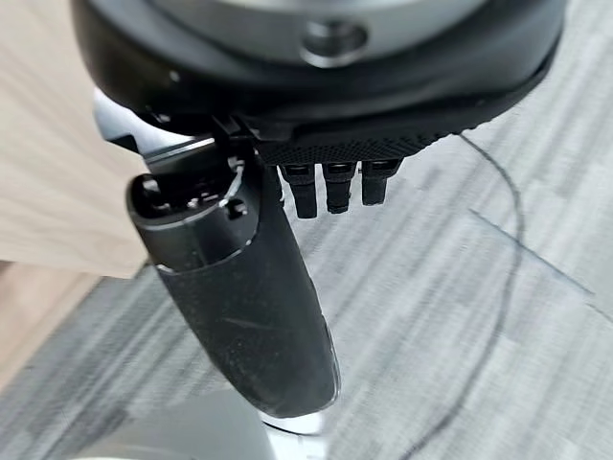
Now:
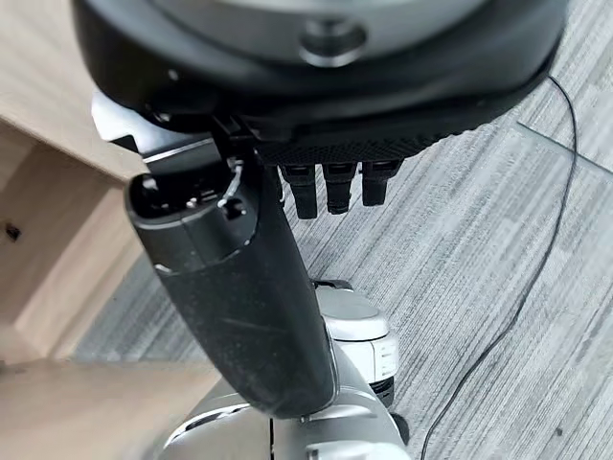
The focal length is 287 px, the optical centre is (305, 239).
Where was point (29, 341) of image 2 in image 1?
out of view
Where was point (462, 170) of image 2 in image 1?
[420, 250]
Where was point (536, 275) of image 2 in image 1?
[485, 362]
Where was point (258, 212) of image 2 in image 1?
on the gripper
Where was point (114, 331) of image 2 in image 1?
[25, 407]
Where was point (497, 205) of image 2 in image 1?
[450, 289]
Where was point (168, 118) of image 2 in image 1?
on the gripper
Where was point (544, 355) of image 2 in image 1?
[488, 445]
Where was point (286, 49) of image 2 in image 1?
on the gripper
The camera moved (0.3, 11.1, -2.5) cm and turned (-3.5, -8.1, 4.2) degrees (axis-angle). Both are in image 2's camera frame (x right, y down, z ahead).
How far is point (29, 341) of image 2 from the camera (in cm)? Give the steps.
In image 1: out of view, so can't triangulate
Depth by eye ≈ 56.6 cm
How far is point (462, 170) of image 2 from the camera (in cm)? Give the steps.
In image 1: (420, 250)
Lens distortion: small
With the camera's turn undone = (420, 250) rotated by (3.5, 8.1, -4.2) degrees = (470, 222)
Parallax in y = 222 − 170 = 52 px
Pixels from centre = 222 − 239 = -17 px
Depth = (focal length × move down − pixels from centre × move ahead) ÷ parallax = (287 × 11.1 − (-17) × (-2.5)) ÷ 52 = (3185.7 − 42.5) ÷ 52 = 3143.2 ÷ 52 = 60.4 cm
